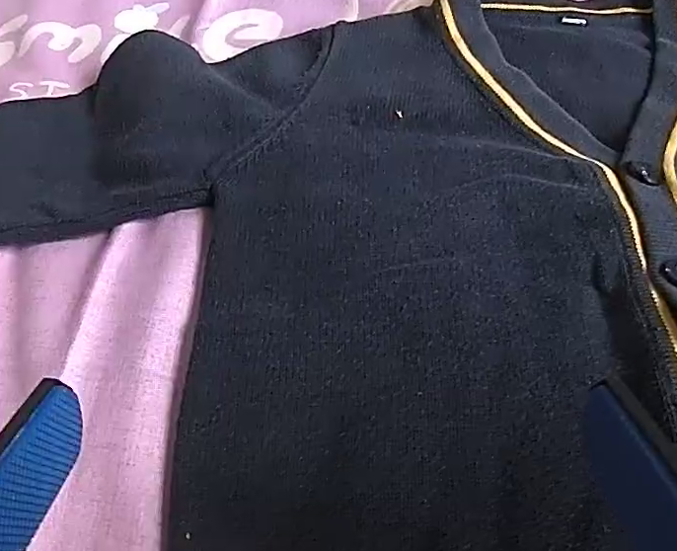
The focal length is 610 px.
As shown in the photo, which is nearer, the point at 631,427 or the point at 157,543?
the point at 631,427

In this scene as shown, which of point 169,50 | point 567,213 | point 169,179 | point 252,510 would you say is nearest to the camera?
point 252,510

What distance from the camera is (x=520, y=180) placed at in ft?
0.78

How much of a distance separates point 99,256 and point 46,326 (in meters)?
0.04

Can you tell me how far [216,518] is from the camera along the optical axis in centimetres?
16.5

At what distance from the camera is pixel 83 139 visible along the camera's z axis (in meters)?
0.29

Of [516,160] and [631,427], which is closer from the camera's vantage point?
[631,427]

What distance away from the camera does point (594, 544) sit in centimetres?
13.8

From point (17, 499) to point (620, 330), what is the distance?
0.576 feet

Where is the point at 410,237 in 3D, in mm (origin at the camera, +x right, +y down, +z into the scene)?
(27, -14, 225)

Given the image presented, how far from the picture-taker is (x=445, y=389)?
17.9 centimetres

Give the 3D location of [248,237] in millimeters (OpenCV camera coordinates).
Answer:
(-35, -15, 235)

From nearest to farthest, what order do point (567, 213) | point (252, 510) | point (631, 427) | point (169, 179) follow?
point (631, 427)
point (252, 510)
point (567, 213)
point (169, 179)

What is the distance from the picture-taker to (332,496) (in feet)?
0.54

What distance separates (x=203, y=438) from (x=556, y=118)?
0.21 metres

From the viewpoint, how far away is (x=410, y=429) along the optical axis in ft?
0.56

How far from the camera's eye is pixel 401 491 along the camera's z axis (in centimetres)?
16.0

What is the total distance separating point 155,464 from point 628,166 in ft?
0.71

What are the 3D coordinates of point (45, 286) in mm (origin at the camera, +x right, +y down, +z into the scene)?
(-122, 7, 234)

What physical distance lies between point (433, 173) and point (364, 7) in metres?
0.17

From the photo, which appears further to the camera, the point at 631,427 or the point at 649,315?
the point at 649,315

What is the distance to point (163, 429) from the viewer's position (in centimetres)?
19.0

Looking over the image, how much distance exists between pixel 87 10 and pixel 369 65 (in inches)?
9.23
